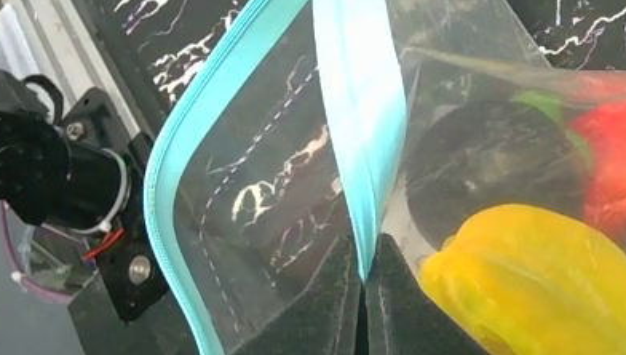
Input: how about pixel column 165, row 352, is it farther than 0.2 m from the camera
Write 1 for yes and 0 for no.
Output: 1
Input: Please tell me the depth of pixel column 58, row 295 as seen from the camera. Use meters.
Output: 0.554 m
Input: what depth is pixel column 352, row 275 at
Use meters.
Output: 0.117 m
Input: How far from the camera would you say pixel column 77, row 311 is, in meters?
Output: 0.537 m
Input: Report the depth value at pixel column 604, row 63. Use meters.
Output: 0.354 m
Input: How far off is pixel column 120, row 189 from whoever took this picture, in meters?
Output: 0.519 m
